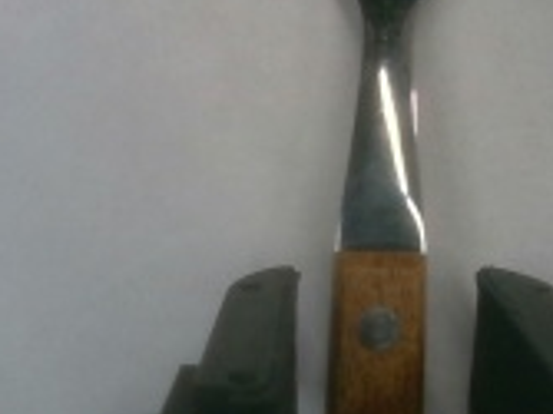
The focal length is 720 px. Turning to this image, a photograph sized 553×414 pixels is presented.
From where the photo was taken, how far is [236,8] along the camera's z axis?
126mm

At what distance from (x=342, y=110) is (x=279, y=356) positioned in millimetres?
56

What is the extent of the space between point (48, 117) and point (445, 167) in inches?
2.68

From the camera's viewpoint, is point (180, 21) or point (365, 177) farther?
point (180, 21)

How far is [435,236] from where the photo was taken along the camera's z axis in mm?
115

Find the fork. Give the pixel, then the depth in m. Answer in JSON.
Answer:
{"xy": [379, 289], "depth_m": 0.093}

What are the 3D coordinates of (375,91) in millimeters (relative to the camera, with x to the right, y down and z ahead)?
(16, -18, 112)

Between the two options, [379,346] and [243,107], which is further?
[243,107]

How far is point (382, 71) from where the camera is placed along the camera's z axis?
0.373 feet

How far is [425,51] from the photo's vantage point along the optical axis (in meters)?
0.12

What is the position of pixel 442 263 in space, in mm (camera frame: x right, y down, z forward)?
(27, 9, 113)

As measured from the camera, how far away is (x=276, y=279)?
0.10m

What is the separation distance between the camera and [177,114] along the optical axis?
0.12 meters

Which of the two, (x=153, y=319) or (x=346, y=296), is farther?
(x=153, y=319)

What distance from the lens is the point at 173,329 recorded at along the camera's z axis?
0.391ft

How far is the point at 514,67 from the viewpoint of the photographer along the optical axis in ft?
0.38

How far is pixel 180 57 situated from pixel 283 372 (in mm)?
69

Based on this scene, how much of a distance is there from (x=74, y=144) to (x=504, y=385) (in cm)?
8.2
